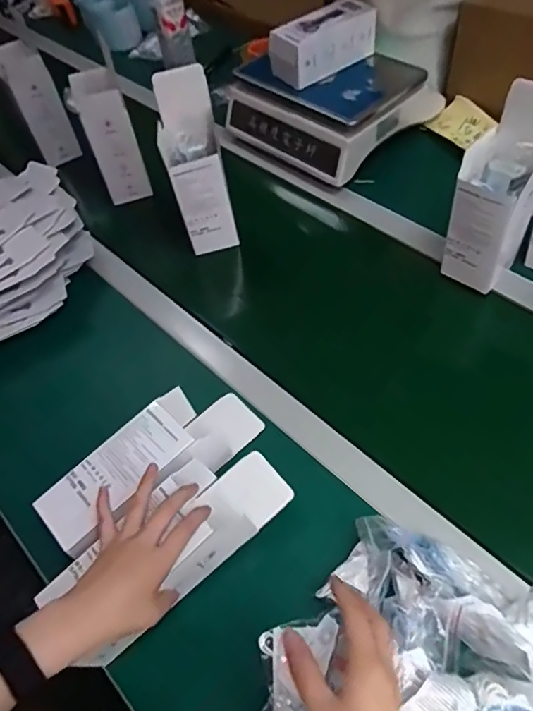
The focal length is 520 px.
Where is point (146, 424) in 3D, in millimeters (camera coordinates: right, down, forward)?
(-130, 76, 569)

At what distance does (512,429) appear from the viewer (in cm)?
76.5

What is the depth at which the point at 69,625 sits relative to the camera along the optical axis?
0.41m

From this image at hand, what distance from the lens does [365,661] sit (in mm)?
328

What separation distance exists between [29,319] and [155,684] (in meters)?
0.49

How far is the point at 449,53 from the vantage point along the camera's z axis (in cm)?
89.3

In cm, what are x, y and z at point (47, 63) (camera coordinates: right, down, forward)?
(-37.2, -49.7, 88.6)

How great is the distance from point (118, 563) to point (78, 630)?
0.06 m

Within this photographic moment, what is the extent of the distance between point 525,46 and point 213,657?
37.54 inches

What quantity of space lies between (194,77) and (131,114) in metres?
0.16

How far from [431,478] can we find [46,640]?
57.9 centimetres

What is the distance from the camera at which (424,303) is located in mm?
773

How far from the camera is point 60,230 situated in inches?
29.73

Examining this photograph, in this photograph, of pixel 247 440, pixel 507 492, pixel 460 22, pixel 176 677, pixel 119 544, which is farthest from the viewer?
pixel 460 22

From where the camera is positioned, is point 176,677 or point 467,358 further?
point 467,358

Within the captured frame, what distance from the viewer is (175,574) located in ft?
1.57

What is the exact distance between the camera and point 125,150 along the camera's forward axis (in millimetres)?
832

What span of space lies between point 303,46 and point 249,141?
0.640ft

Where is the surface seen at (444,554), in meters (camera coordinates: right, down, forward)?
(0.166, 0.185, 0.486)

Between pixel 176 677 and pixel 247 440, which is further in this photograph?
pixel 247 440

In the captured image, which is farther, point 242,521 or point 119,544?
point 242,521

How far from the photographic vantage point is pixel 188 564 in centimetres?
48.6

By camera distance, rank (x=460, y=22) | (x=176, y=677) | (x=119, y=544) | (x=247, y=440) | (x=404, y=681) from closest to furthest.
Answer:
(x=404, y=681) < (x=119, y=544) < (x=176, y=677) < (x=247, y=440) < (x=460, y=22)
